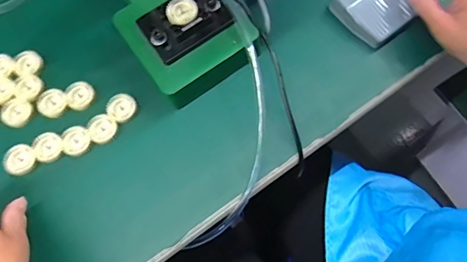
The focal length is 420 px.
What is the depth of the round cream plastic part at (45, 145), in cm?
45.5
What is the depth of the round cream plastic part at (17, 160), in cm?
45.0
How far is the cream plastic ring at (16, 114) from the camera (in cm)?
47.3
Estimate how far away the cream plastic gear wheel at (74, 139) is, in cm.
46.0
